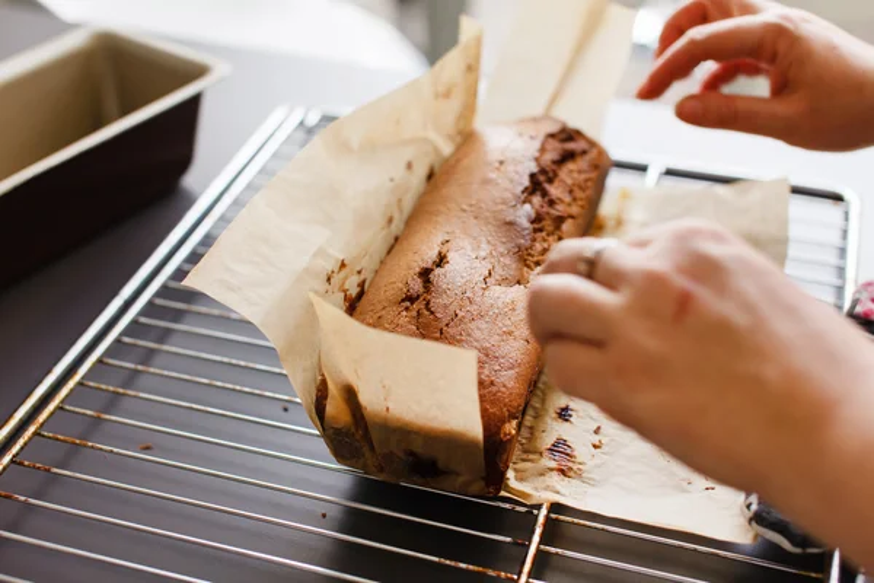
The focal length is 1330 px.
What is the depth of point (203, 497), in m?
0.66
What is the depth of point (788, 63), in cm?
70.3
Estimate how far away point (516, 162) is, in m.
0.77
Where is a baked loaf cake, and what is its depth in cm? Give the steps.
Location: (488, 258)
Edges: (412, 471), (532, 118)
Size in pixels = √((532 - 412)² + (471 - 118)²) = 373 px
Physical size ≈ 20.0 cm
Distance = focal length × physical size / size in pixels = 1330 × 20.0 / 373 = 71.3 cm
